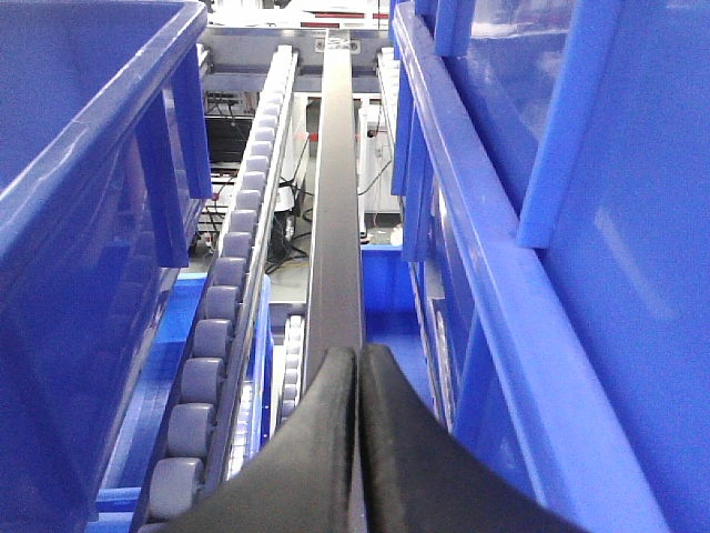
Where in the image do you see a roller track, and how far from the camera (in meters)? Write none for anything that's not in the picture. column 211, row 322, 0.380 meters
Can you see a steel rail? Yes
